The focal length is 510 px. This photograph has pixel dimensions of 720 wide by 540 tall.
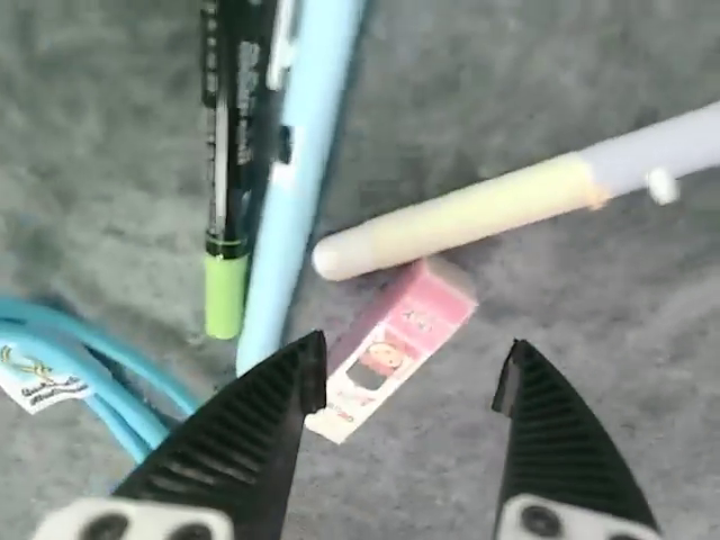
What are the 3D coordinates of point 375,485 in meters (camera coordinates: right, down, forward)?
(0.001, 0.074, 0.176)

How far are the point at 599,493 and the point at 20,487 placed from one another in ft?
0.64

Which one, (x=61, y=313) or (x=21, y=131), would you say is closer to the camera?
(x=21, y=131)

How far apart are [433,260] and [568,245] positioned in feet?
0.11

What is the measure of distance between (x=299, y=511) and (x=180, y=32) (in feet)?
0.52

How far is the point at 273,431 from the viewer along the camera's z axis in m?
0.10

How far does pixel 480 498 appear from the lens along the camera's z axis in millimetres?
178

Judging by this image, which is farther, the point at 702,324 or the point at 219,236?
the point at 702,324

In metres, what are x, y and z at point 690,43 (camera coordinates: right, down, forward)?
(0.064, -0.046, 0.102)

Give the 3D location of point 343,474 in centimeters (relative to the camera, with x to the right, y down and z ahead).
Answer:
(-1.0, 6.9, 17.3)

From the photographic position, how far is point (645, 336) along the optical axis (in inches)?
5.51

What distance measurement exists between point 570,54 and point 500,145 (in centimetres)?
2.2

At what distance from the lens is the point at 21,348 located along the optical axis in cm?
13.9

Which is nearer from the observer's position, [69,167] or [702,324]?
[69,167]

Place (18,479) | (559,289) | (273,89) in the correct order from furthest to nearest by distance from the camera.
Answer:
(18,479) → (559,289) → (273,89)

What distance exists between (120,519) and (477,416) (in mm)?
111

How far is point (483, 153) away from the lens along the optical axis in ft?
0.38

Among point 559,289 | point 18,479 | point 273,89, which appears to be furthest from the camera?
point 18,479

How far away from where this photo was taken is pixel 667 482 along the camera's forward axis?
0.565 feet

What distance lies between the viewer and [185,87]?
0.11 meters

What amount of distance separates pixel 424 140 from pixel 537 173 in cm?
2.6

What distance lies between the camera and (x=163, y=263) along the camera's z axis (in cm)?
13.0

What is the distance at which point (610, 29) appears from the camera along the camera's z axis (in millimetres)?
101
